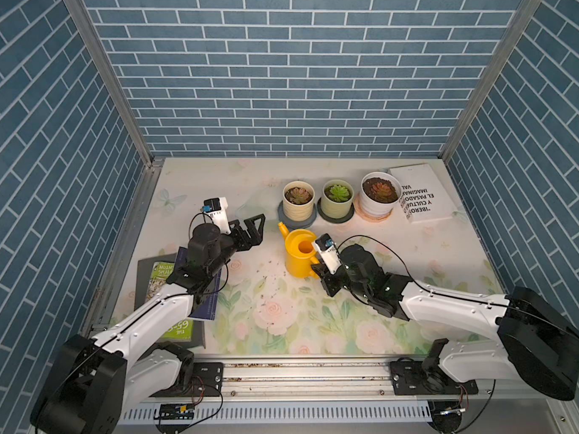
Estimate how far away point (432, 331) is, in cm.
82.8
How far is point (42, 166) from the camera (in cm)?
72.2
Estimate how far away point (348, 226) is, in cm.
103.6
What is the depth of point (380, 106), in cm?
109.2
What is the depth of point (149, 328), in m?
0.492
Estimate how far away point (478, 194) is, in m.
1.076
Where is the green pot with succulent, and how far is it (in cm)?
(337, 195), 101.9 cm
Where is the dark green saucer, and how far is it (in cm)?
(320, 212), 105.3 cm
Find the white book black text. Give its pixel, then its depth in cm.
(424, 198), 106.2 cm
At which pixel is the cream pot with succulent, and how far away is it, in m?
(297, 196), 1.010 m
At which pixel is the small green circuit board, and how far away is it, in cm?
(167, 411), 73.3 cm
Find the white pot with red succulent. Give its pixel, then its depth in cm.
(380, 193), 99.9 cm
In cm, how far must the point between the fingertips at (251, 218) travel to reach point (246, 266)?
19.3
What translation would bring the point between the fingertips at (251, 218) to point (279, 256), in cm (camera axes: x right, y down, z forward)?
7.5, 13.1, 12.5
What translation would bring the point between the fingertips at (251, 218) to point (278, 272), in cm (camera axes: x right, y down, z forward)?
7.2, 17.1, 10.0
